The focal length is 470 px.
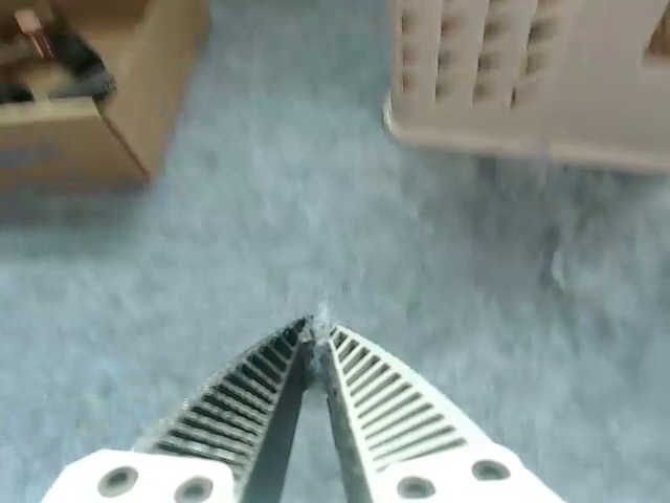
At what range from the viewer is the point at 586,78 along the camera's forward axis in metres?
0.175

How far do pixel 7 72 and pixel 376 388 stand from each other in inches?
11.80

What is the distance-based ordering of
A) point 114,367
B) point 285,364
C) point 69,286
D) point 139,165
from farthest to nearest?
point 139,165
point 69,286
point 114,367
point 285,364

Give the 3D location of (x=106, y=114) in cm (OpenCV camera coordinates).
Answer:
(-9.4, -5.5, 19.7)

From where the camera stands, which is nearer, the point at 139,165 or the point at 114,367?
the point at 114,367

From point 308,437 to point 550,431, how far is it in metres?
0.079

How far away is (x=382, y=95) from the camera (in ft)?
0.796

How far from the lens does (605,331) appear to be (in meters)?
0.171

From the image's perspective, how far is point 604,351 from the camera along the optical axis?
167mm

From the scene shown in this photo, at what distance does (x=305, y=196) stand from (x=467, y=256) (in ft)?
0.246

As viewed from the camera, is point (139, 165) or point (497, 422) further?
point (139, 165)

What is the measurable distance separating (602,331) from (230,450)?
0.143 m

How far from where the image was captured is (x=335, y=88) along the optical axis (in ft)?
0.816

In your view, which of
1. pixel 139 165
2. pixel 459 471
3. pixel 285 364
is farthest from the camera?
pixel 139 165

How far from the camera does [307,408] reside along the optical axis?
16.4cm

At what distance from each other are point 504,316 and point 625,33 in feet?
0.342

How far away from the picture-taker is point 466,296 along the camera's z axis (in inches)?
7.18

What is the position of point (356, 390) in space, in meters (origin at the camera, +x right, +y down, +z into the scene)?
(0.005, 0.031, 0.103)

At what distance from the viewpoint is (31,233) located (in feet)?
0.708

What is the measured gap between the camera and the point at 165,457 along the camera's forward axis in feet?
0.251

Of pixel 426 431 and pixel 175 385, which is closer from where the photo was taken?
pixel 426 431

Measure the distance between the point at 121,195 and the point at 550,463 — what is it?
204 mm

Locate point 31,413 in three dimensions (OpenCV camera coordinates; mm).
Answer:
(-109, 60, 172)
